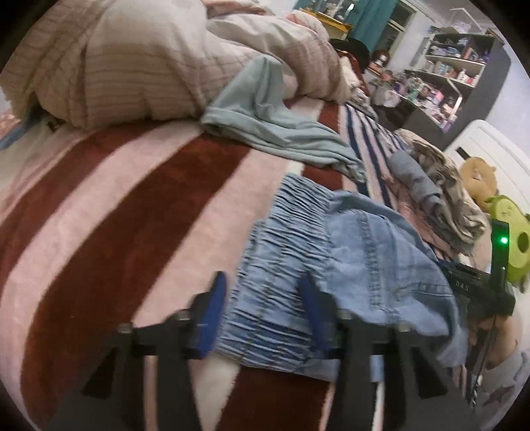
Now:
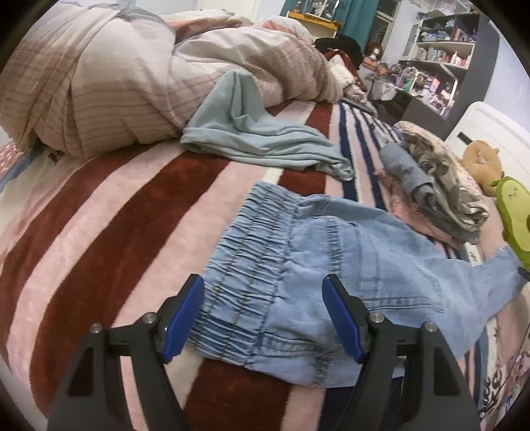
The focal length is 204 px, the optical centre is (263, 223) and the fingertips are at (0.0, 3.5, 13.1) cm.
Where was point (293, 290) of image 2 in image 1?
[337, 289]
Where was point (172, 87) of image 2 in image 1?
[203, 61]
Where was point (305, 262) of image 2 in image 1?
[343, 258]
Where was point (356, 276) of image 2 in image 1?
[392, 266]
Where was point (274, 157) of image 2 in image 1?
[296, 150]
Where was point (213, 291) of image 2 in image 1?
[262, 293]
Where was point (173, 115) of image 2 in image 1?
[198, 91]
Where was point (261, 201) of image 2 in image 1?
[294, 192]
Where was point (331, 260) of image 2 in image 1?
[366, 254]
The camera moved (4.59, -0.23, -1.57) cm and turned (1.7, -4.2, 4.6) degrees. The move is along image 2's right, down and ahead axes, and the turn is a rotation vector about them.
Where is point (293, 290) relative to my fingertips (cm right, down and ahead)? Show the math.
Same point in image 1: (337, 289)
Lens distortion: too large to triangulate
Depth ~ 14.3 cm
Right of the camera ~ 2.2 cm
Down from the camera ~ 4.9 cm
From the fingertips = (right, down, depth) - fingertips = (2.2, 4.9, 14.3) - (0.0, 3.5, 13.1) = (2.2, 1.4, 1.2) cm
Between the fingers? maybe
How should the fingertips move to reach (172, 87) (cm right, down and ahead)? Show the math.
Same point in image 1: (203, 61)
Lens distortion: too large to triangulate
Depth ~ 20.1 cm
Right of the camera ~ -11.9 cm
Down from the camera ~ -17.7 cm
From the fingertips = (right, down, depth) - fingertips = (-11.9, -17.7, 20.1) - (0.0, 3.5, 13.1) = (-11.9, -21.2, 7.0) cm
Between the fingers? no
